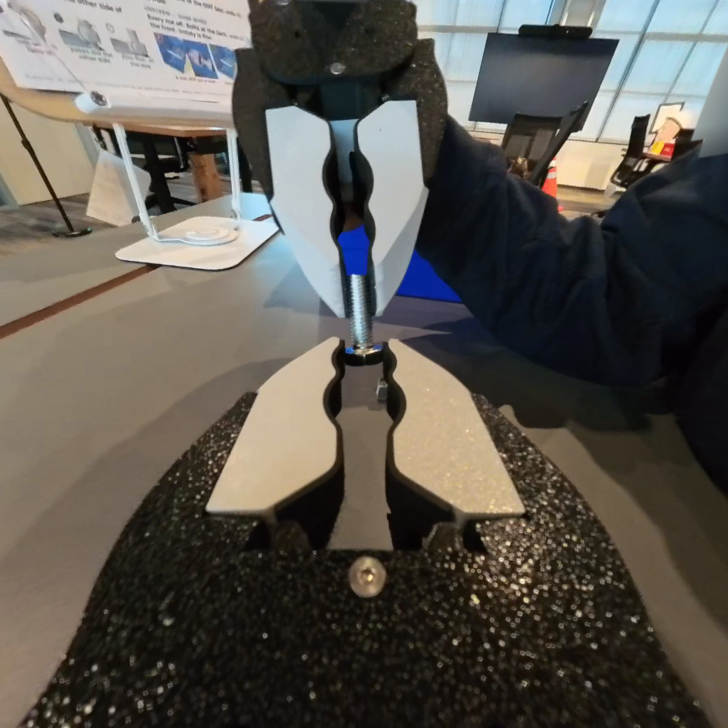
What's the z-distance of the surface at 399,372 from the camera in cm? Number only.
10.5
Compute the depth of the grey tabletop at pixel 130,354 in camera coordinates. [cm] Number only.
26.2
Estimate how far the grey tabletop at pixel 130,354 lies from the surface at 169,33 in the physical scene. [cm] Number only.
38.4
